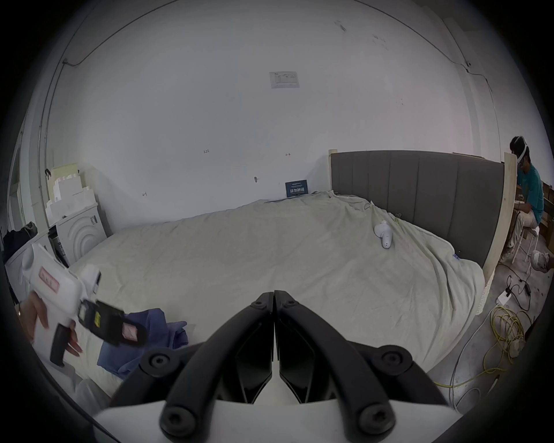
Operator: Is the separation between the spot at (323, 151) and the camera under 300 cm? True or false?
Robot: true
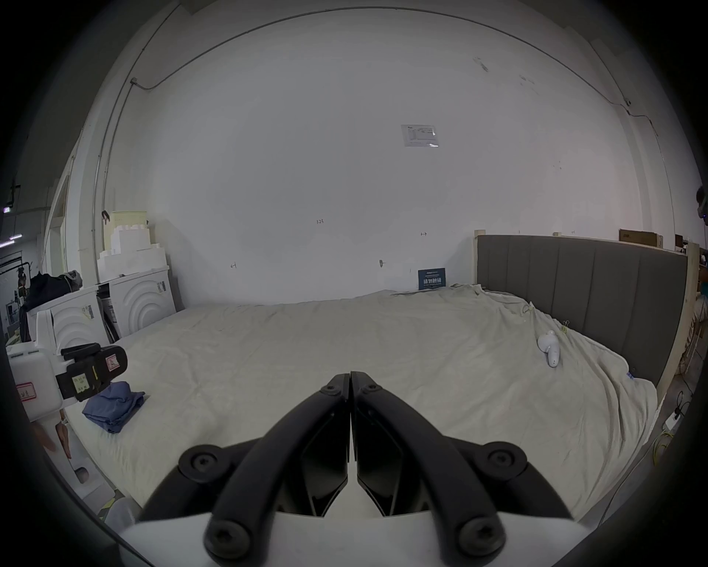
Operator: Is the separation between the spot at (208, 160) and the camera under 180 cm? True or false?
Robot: true
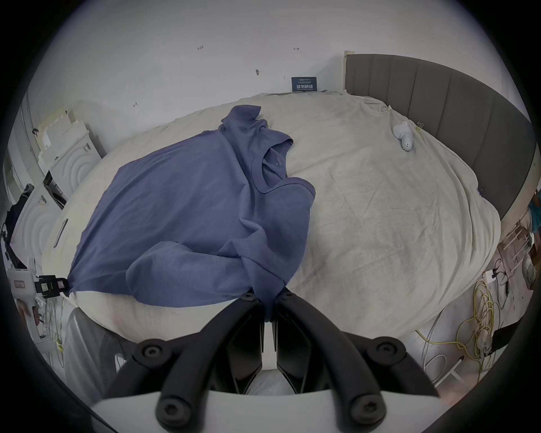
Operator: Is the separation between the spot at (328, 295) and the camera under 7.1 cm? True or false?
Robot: false
